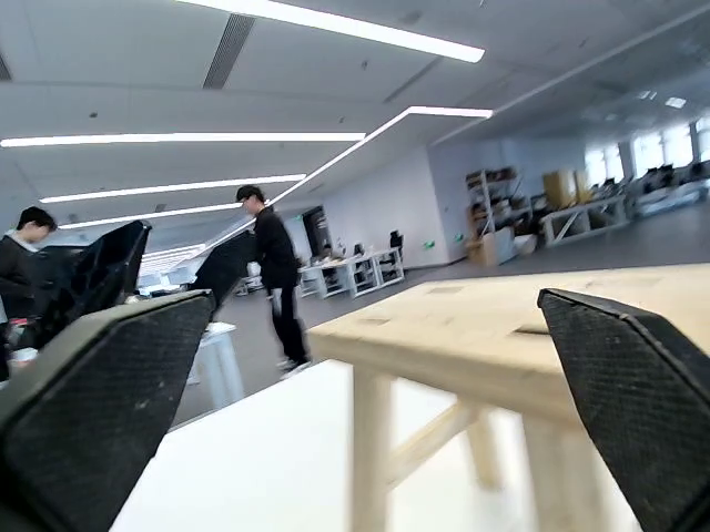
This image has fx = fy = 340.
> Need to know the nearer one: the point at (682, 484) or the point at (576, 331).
point at (682, 484)
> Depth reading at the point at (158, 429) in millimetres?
74
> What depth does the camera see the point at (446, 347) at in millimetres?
159
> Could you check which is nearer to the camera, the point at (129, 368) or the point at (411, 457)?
point at (129, 368)
